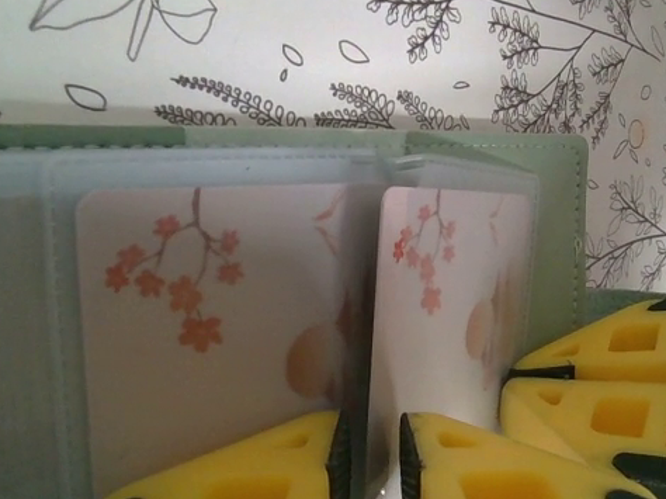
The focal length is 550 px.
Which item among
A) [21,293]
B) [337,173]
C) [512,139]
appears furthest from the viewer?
[512,139]

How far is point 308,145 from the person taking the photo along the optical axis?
0.10m

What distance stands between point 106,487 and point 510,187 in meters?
0.10

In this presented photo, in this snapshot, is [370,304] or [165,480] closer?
[165,480]

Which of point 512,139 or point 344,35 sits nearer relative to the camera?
point 344,35

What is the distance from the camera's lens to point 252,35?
3.58 inches

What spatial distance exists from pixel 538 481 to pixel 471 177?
6.0 centimetres

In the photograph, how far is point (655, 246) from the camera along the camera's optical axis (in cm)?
17.5

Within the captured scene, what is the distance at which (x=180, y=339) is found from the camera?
0.08m

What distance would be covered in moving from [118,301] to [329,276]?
1.28 inches

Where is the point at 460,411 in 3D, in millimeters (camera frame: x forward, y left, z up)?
(113, -26, -33)

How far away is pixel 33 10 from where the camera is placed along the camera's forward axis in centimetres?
7.4

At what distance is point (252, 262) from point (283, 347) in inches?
0.60

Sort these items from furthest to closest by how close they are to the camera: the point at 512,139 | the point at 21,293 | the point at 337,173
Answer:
the point at 512,139
the point at 337,173
the point at 21,293

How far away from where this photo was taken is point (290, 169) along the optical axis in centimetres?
8.6

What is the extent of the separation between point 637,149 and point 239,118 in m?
0.13

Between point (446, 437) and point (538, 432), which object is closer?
point (446, 437)

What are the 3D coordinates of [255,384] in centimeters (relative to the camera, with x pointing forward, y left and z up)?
(8.6, 1.2, -2.1)

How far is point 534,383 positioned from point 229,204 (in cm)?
8.0

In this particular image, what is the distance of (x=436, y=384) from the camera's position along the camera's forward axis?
4.16 inches

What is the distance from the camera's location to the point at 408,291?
3.79 inches

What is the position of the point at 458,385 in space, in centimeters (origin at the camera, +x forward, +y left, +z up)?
(11.1, -2.6, -2.8)

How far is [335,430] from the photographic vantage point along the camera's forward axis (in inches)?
3.25
